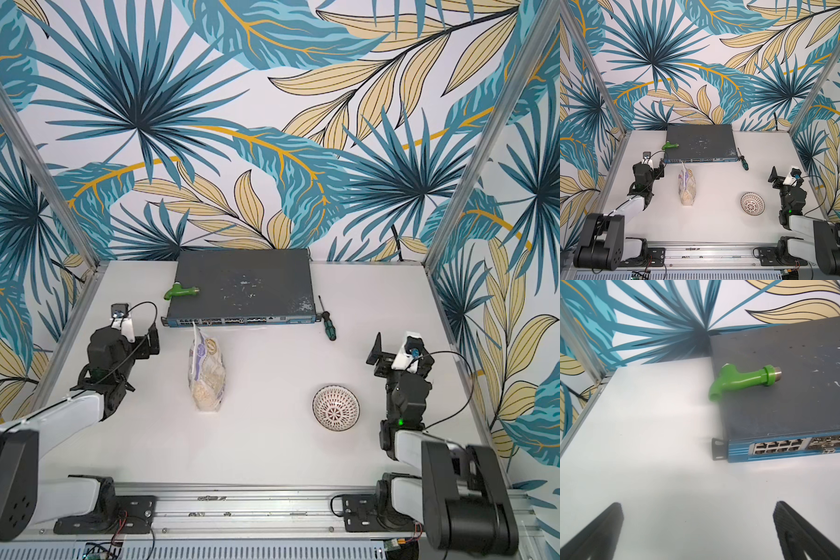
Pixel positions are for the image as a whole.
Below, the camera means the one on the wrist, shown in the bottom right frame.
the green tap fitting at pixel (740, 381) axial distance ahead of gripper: 6.3 in
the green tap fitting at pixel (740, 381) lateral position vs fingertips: right: 2.4 in
